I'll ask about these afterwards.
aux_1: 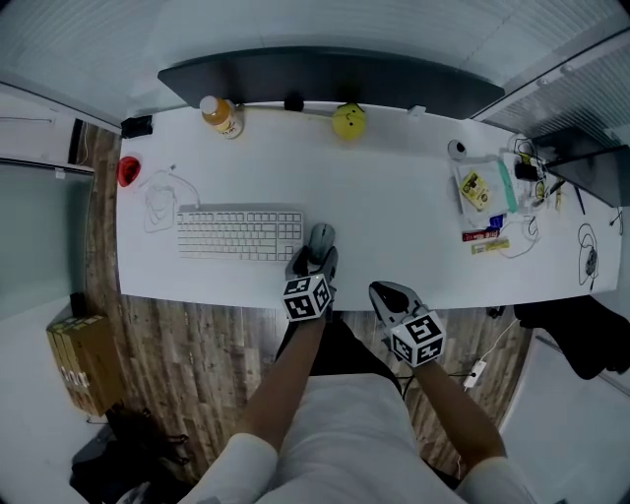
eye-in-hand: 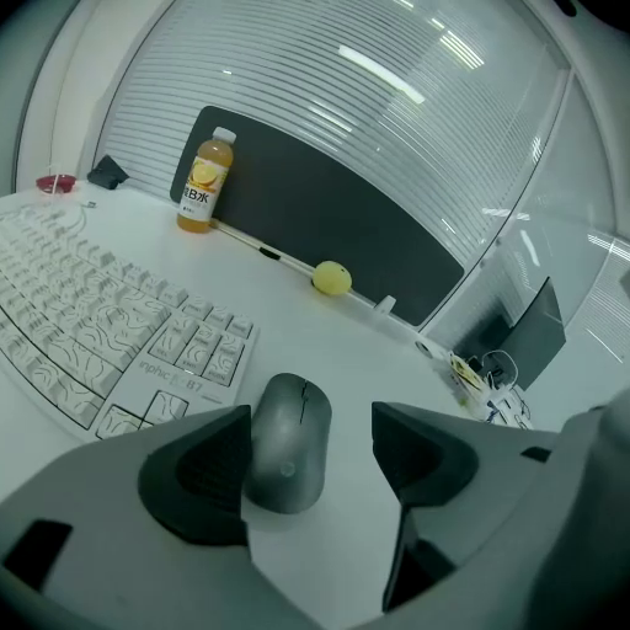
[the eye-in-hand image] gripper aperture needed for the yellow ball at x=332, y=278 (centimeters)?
8.0 centimeters
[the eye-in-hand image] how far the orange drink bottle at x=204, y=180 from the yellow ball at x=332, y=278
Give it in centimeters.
28.9 centimeters
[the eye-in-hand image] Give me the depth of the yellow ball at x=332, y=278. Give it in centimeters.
36.3 centimeters
